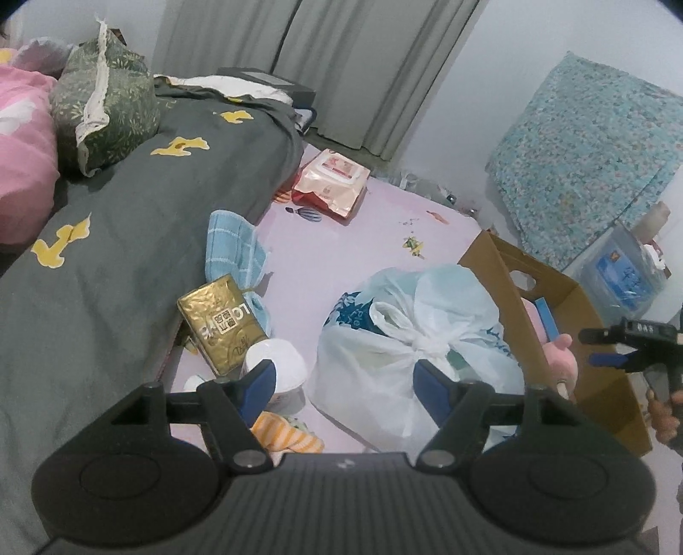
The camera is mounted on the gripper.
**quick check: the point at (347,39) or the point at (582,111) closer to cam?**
point at (582,111)

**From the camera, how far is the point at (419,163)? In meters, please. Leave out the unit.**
2.14

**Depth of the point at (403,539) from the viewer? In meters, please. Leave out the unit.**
0.04

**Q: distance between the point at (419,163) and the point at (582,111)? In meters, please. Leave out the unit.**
1.24

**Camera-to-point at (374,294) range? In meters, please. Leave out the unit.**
0.37

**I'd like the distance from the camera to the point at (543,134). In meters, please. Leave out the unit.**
1.44

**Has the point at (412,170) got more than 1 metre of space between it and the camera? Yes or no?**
Yes

